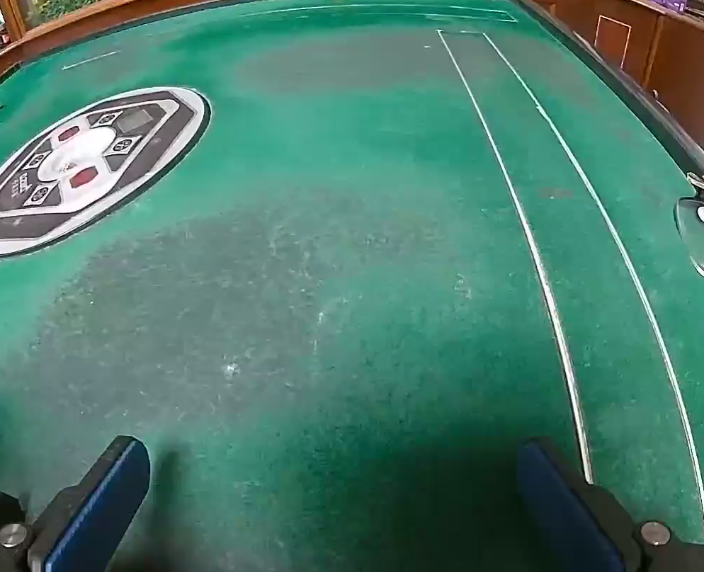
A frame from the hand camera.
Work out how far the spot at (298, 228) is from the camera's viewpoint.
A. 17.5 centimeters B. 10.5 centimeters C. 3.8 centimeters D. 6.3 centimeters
A
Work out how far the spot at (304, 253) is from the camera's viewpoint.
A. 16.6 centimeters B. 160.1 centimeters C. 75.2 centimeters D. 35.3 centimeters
A
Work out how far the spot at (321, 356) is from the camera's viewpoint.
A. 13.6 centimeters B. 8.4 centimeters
A
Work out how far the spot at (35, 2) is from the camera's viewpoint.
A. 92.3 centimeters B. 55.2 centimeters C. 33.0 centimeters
A
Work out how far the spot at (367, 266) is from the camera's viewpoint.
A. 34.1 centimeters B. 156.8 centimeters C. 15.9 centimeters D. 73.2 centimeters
C
